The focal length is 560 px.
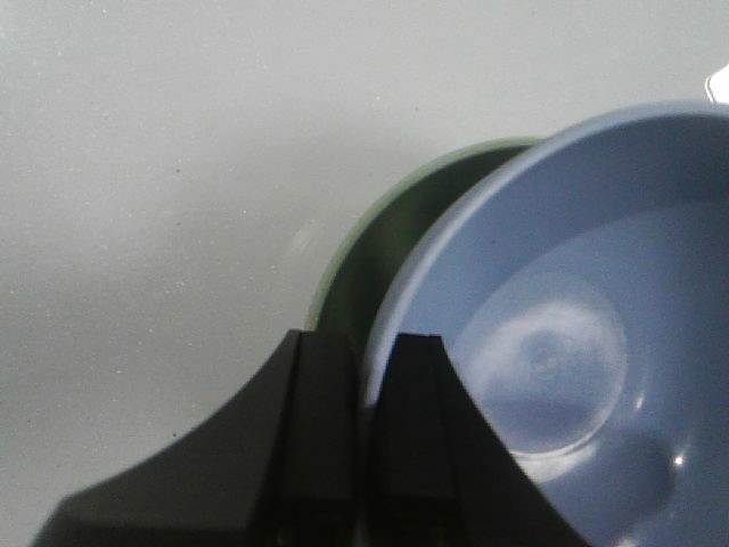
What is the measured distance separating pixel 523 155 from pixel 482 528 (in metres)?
0.079

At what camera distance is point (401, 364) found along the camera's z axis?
10.4 cm

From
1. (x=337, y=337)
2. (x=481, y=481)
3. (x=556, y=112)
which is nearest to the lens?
(x=481, y=481)

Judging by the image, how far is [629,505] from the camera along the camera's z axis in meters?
0.162

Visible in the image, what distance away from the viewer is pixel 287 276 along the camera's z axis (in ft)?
0.646

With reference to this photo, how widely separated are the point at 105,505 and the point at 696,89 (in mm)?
256

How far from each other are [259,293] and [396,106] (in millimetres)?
84

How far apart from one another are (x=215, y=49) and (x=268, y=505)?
162mm

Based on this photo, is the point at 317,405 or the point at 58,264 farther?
the point at 58,264

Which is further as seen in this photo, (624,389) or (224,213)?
(224,213)

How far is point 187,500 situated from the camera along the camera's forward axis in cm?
6.2

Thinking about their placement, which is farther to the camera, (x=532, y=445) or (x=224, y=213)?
(x=224, y=213)

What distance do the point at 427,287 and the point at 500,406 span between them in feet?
0.165

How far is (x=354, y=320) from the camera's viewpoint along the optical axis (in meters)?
0.150

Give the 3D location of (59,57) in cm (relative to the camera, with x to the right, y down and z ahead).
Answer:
(-9.8, -6.1, 18.0)

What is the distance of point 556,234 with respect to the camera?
0.490 feet

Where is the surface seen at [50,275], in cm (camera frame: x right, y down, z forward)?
(-10.1, 0.9, 18.1)

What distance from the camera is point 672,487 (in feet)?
0.535

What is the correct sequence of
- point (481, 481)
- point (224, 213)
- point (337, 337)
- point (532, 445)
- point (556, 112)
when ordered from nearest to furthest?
point (481, 481), point (337, 337), point (532, 445), point (224, 213), point (556, 112)

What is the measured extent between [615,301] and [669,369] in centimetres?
2.7

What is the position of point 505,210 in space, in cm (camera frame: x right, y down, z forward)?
(3.3, -0.9, 13.2)

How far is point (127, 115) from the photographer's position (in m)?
0.185

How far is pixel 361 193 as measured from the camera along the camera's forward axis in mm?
202
